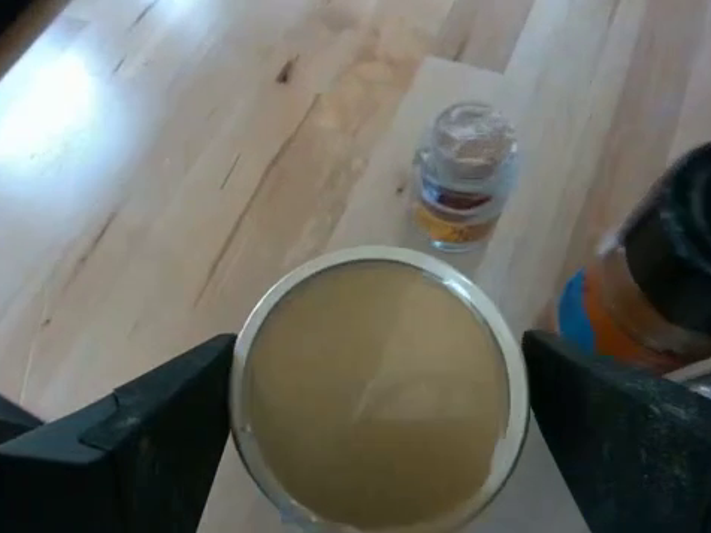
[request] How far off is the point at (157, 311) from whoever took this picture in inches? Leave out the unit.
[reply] 8.7
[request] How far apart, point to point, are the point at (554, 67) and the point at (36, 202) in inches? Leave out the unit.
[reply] 11.3
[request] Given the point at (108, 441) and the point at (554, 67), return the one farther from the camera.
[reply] point at (554, 67)
